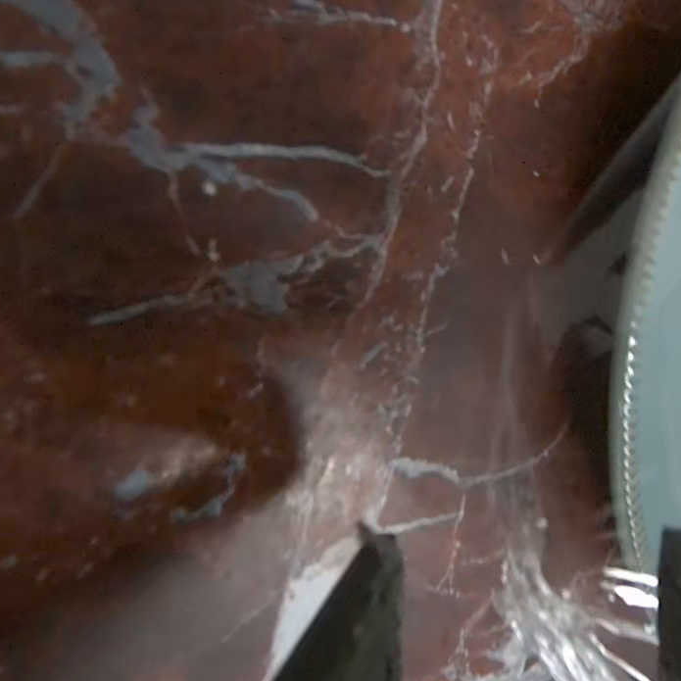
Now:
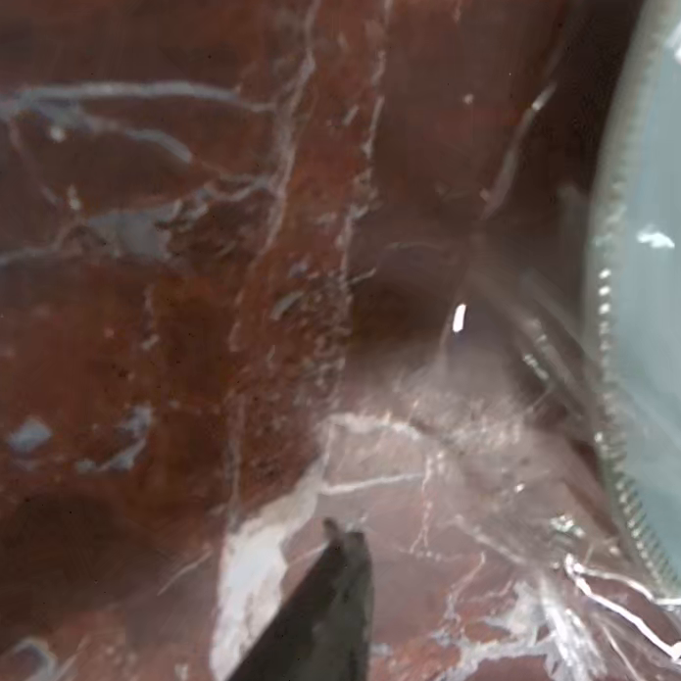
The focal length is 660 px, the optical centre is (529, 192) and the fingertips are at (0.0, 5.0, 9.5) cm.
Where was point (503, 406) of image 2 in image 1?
[527, 452]
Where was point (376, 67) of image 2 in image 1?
[472, 143]
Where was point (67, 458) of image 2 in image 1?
[163, 506]
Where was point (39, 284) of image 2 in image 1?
[169, 332]
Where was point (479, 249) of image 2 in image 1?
[527, 309]
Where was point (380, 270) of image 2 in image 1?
[450, 325]
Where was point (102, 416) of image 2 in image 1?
[202, 464]
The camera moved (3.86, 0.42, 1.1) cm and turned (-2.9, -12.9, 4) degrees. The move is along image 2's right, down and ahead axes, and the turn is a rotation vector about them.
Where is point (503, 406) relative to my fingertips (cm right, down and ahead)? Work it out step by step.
Same point in image 1: (527, 452)
Lens distortion: small
With the camera's turn undone = (527, 452) rotated by (2.9, 12.9, -4) degrees = (694, 415)
Parallax in x = 694 - 503 = 191 px
Pixels from centre = 694 - 529 = 165 px
Depth = (focal length * move right - pixels from centre * move ahead) / parallax = (660 * 3.86 - 165 * 1.1) / 191 = (2547.6 - 181.5) / 191 = 2366.1 / 191 = 12.4 cm
Right of the camera: about -0.5 cm
Down from the camera: about 3.8 cm
Offset = (right, down, depth) - fingertips = (-0.5, 3.8, 12.4) - (0.0, 5.0, 9.5) = (-0.5, -1.2, 2.9) cm
Between the fingers? no
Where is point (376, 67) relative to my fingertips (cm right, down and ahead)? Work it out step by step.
Same point in image 1: (472, 143)
Lens distortion: small
With the camera's turn undone = (472, 143) rotated by (2.9, 12.9, -4) degrees = (617, 108)
Parallax in x = 617 - 376 = 241 px
Pixels from centre = 617 - 529 = 88 px
Depth = (focal length * move right - pixels from centre * move ahead) / parallax = (660 * 3.86 - 88 * 1.1) / 241 = (2547.6 - 96.8) / 241 = 2450.8 / 241 = 10.2 cm
Right of the camera = (x - centre x) * depth / focal length = (376 - 529) * 10.2 / 660 = -2.4 cm
Down from the camera = (y - centre y) * depth / focal length = (67 - 192) * 10.2 / 660 = -1.9 cm
Offset = (right, down, depth) - fingertips = (-2.4, -1.9, 10.2) - (0.0, 5.0, 9.5) = (-2.4, -6.9, 0.7) cm
Between the fingers? no
